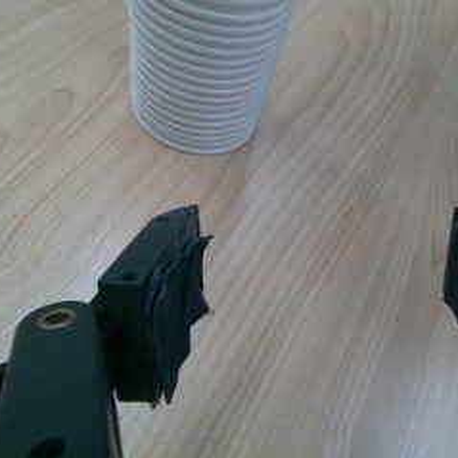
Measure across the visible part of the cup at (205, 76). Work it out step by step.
True size ≈ 7.0 cm
Edge pixels: (131, 76), (273, 76)
Size in pixels = 273 − 131 = 142 px
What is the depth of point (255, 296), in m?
0.19
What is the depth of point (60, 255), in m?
0.18
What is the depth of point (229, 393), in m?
0.17
